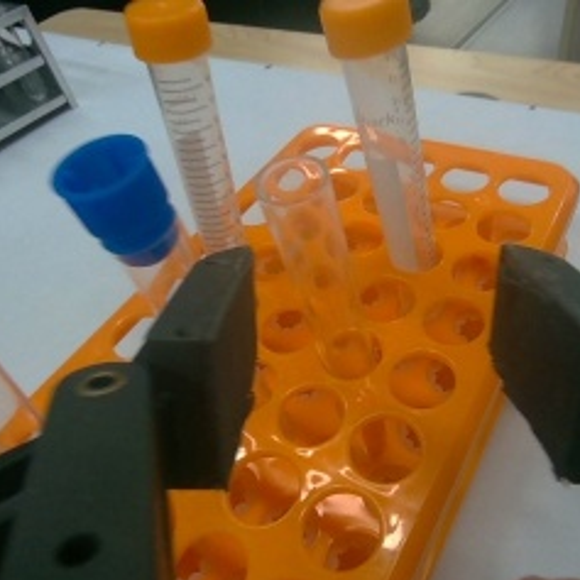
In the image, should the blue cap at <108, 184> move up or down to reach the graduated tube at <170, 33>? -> up
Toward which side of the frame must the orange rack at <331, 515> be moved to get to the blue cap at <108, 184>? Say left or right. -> left
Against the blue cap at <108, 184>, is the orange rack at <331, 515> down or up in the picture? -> down
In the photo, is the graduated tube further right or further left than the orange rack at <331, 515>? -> left
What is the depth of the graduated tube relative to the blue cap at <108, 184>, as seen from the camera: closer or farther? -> farther
